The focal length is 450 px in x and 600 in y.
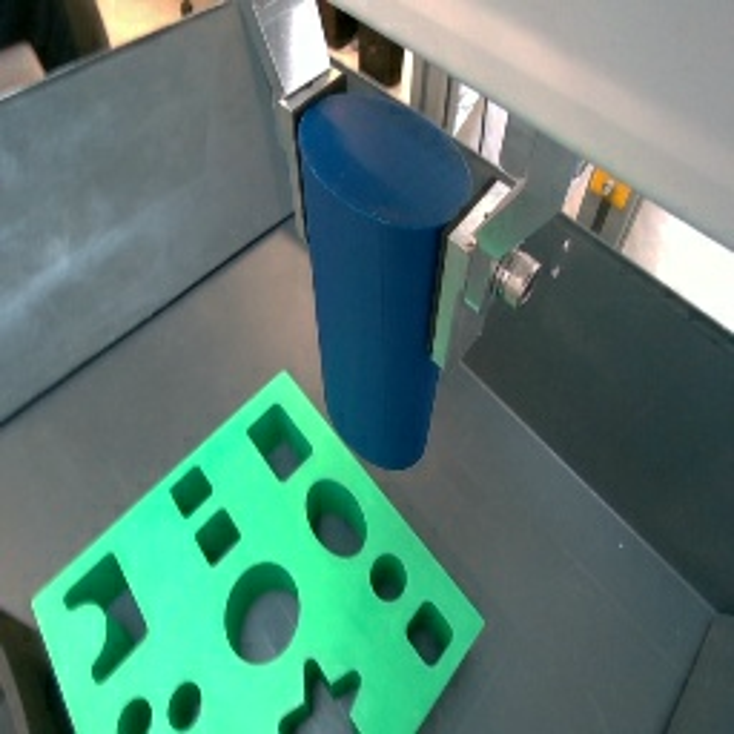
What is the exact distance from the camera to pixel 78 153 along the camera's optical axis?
47.4 cm

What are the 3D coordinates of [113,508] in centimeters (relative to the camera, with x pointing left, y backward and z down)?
(22.1, -39.9, 9.6)

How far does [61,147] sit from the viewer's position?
0.467 meters

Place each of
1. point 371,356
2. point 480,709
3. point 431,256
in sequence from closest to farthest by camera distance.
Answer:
point 431,256 → point 371,356 → point 480,709

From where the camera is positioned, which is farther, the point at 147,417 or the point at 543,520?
the point at 147,417

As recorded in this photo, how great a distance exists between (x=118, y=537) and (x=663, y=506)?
432 mm

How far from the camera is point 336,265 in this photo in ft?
0.411

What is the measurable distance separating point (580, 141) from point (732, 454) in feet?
1.124

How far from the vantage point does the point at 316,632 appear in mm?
305

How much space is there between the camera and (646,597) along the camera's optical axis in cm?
36.1

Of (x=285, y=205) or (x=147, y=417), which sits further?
(x=285, y=205)

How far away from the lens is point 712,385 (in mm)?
309

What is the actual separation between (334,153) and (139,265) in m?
0.449

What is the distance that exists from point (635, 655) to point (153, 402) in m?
0.458

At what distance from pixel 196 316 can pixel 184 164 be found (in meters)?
0.139

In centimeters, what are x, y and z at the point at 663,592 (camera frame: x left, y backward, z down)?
(-25.1, -36.4, 13.9)

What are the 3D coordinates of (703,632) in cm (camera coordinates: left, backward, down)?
(-27.2, -35.0, 15.7)

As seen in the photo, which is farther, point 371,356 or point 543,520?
point 543,520

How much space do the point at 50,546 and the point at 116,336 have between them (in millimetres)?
175

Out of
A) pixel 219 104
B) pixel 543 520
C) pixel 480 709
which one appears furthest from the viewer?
pixel 219 104

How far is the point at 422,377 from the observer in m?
0.149

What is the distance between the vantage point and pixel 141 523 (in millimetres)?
341

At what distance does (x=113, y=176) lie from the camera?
1.603ft
